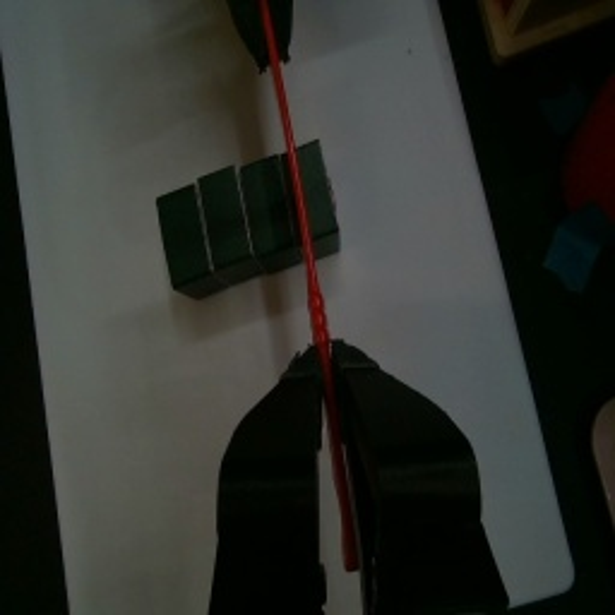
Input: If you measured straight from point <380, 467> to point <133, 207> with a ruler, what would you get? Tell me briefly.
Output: Going straight from point <380, 467> to point <133, 207> covers 7.1in.
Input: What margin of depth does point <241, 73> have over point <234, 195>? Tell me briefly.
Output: Depth-wise, point <241, 73> exceeds point <234, 195> by 1.6in.
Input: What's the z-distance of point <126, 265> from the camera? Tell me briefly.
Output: From where the picture was taken, point <126, 265> is about 7.8in away.
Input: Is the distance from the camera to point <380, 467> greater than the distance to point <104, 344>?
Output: Nope
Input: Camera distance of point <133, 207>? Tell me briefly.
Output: The distance between the lens and point <133, 207> is 7.9in.
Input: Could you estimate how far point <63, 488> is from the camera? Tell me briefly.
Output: Looking through the camera, point <63, 488> is about 7.6in away.
